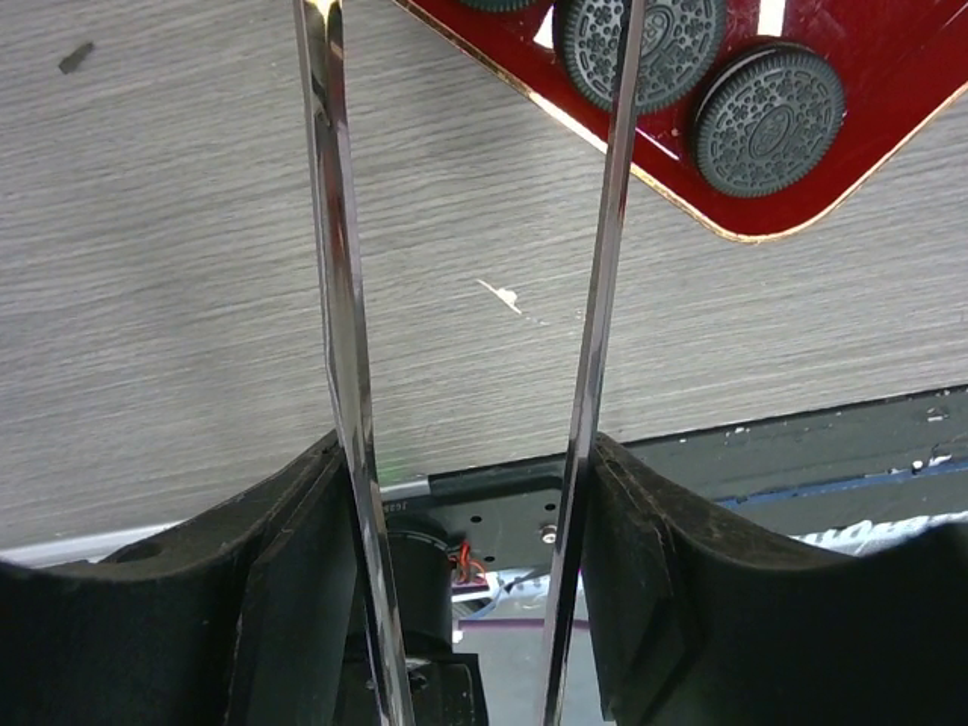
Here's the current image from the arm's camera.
To line up with the red tray located at [899, 52], the gripper must shift right.
The left/right displacement of the black round pastry located at [772, 112] relative to the tool tip is 9.2 centimeters right.
The distance from the camera to the red tray located at [899, 52] is 18.3 centimeters.
